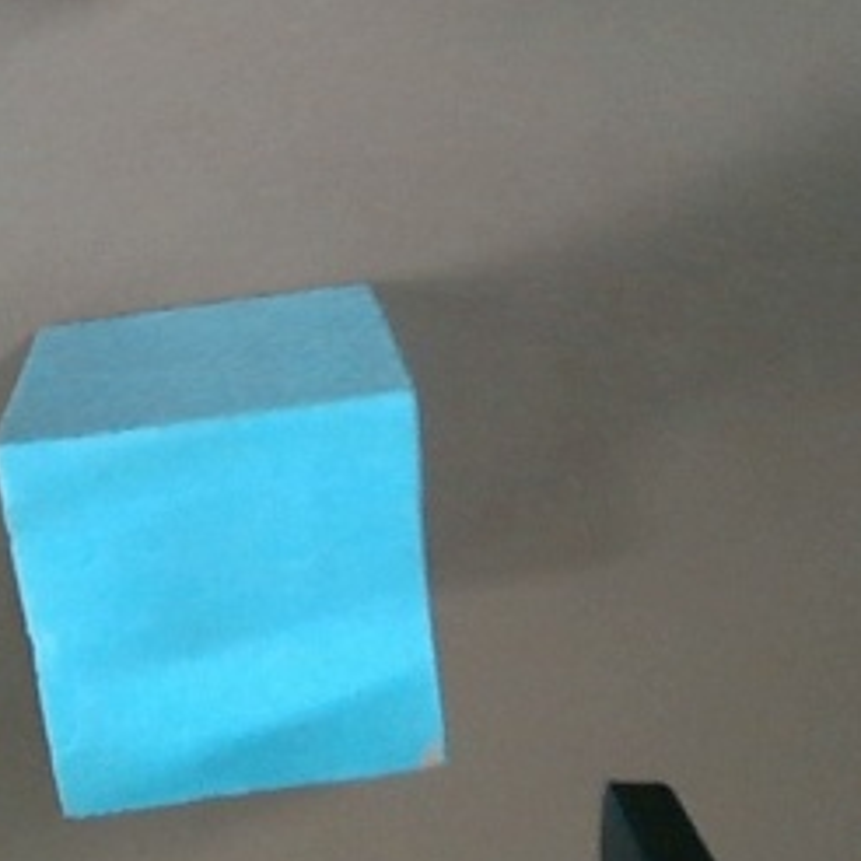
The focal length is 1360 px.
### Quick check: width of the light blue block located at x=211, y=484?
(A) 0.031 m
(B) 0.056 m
B

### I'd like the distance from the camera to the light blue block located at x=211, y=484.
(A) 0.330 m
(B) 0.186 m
B

